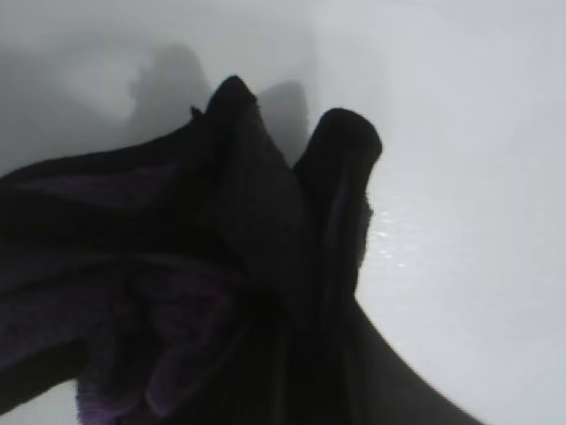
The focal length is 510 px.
Q: Does the camera see the spot at pixel x=547, y=226 at a greater distance than the spot at pixel x=138, y=19? Reply YES or NO.
A: YES
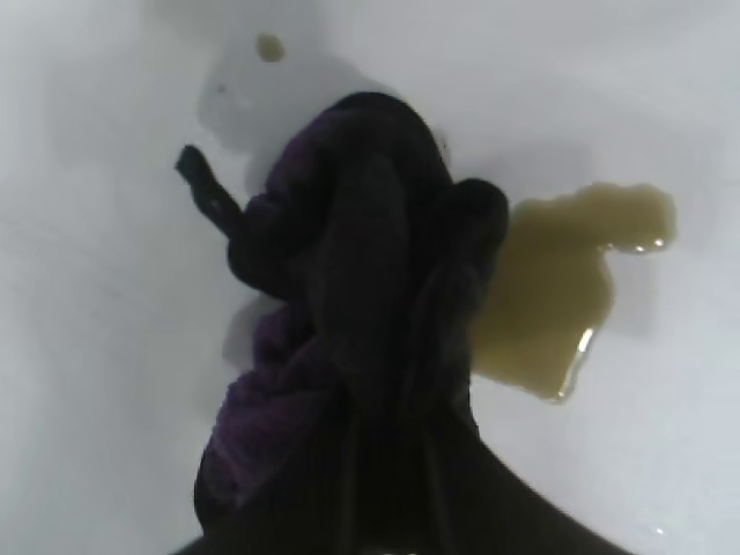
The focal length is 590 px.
Q: Does the camera see the spot at pixel x=216, y=300 at a greater distance than the spot at pixel x=526, y=42? Reply YES or NO.
A: YES
